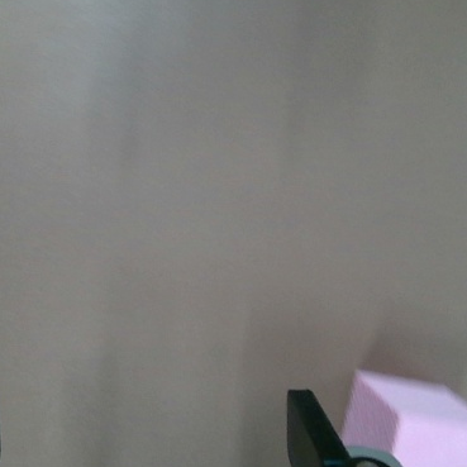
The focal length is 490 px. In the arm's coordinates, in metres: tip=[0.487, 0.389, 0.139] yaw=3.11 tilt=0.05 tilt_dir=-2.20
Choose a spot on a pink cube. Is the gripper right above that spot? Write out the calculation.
Pink cube: at (438, 434)
Spot straight below the gripper: (149, 299)
Offset right in the image ≈ 0.151 m
Offset up in the image ≈ -0.061 m
Image right, in the arm's axes = (cos(yaw), sin(yaw)) = (cos(3.11), sin(3.11)) = (-1.000, 0.032)
Image up, in the arm's axes = (-sin(yaw), cos(yaw)) = (-0.032, -1.000)
Move = offset right * image right + offset up * image up = 0.151 * (-1.000, 0.032) + (-0.061) * (-0.032, -1.000) = (-0.149, 0.066) m
Goal = tip + move = (0.487, 0.389) + (-0.149, 0.066) = (0.338, 0.455) m
Distance to move = sqrt((-0.149)^2 + 0.066^2) = 0.163 m
Lined up (within 0.02 m)? 0.163 >= 0.02, so no
